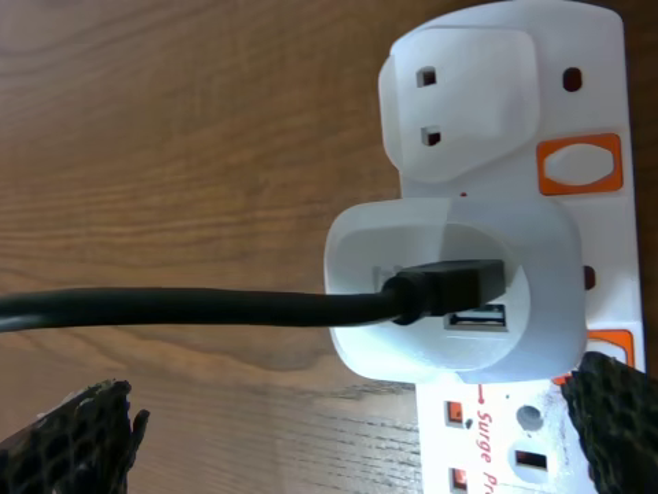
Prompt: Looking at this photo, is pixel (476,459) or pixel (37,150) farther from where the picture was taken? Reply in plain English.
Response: Pixel (37,150), it's more distant.

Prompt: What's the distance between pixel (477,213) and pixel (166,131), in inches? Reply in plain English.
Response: The distance is about 7.6 in.

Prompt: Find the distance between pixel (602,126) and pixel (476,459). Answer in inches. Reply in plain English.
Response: 4.2 in

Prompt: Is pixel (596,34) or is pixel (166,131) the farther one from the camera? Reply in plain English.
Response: It would be pixel (166,131).

